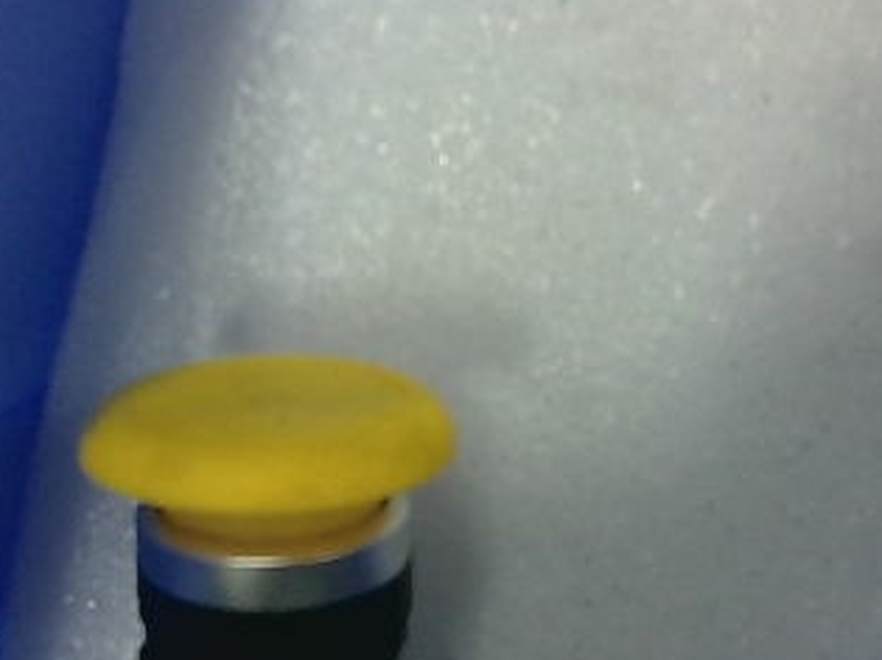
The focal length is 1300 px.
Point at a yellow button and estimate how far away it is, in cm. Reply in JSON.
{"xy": [261, 446], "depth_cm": 13.0}
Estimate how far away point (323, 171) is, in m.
0.154
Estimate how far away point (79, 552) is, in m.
0.171
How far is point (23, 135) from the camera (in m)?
0.143
